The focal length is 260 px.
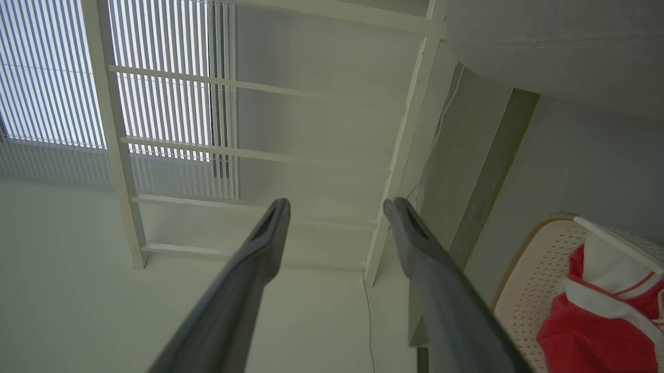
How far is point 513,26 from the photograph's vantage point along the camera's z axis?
23.0 cm

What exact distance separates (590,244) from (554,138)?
0.250 meters

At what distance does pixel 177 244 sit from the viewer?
0.945m

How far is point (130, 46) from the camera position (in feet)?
2.539

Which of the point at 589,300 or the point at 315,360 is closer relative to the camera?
the point at 589,300

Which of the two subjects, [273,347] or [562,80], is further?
[273,347]

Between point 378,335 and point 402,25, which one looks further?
point 378,335

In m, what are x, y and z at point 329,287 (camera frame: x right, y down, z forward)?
(-0.010, 0.390, 0.947)

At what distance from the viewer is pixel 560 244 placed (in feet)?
1.293

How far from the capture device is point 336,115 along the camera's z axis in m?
0.977

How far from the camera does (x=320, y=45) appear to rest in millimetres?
886

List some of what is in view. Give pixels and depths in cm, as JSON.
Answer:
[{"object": "basket", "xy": [534, 270], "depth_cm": 41.8}]

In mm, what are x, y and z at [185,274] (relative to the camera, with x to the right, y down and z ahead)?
(-547, 335, 921)

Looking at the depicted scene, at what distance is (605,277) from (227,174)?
3.500 feet

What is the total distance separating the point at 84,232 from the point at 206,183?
1.671 feet

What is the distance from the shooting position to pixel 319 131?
3.285 ft

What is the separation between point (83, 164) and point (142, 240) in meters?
0.495

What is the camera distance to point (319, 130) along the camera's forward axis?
39.43 inches
